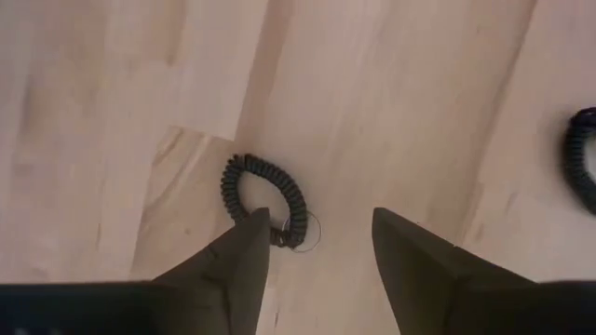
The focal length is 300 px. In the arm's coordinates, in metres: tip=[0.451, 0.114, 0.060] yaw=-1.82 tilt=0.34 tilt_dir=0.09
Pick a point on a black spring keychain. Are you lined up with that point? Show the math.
Black spring keychain: pixel (265, 197)
Where the gripper would land: (326, 197)
Error right in the picture ≈ -0.035 m
Error up in the picture ≈ -0.001 m
Picture right, in the arm's axes = (cos(yaw), sin(yaw)) = (cos(-1.82), sin(-1.82)) = (-0.247, -0.969)
Picture up, in the arm's axes = (-sin(yaw), cos(yaw)) = (0.969, -0.247)
Move = error right * picture right + error up * picture up = -0.035 * (-0.247, -0.969) + (-0.001) * (0.969, -0.247) = (0.008, 0.034) m
New position = tip + move = (0.451, 0.114) + (0.008, 0.034) = (0.459, 0.148) m
Distance to move = sqrt(0.008^2 + 0.034^2) = 0.035 m
Lined up (within 0.02 m)? 0.035 >= 0.02, so no
